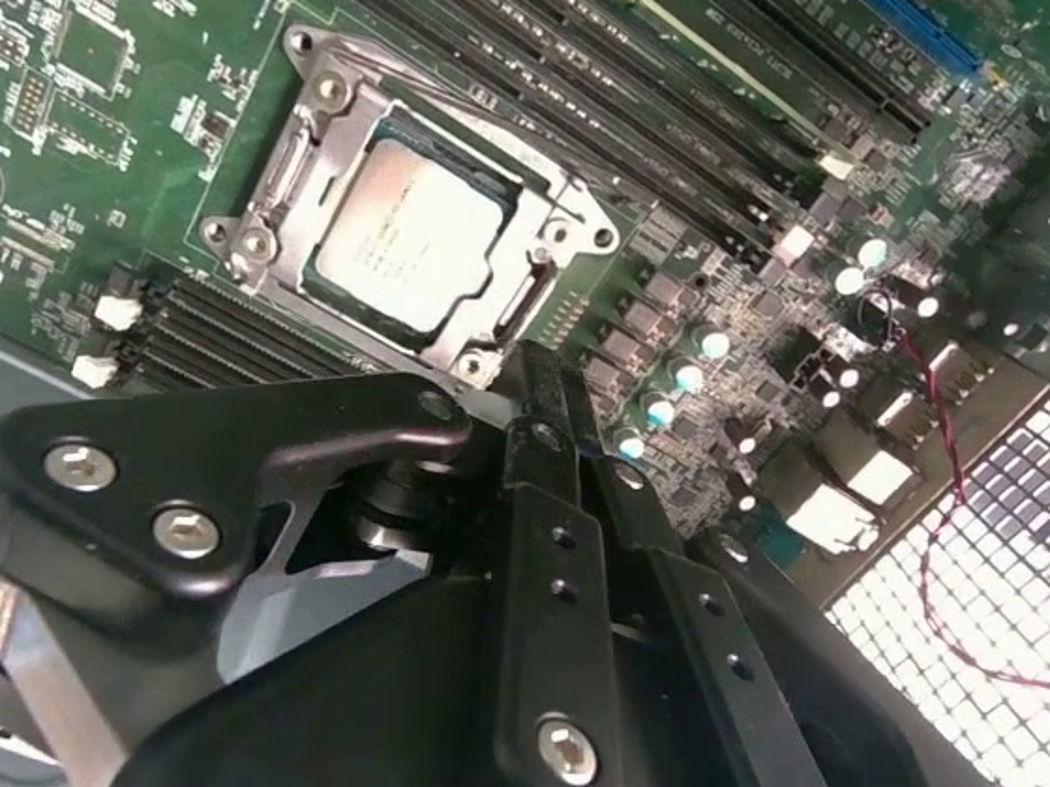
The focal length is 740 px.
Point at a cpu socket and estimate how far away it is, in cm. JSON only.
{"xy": [404, 222], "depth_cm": 20.5}
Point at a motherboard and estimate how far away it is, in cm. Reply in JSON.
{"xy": [182, 184], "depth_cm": 20.7}
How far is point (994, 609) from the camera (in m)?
0.184
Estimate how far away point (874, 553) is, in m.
0.224
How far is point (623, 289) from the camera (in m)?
0.223
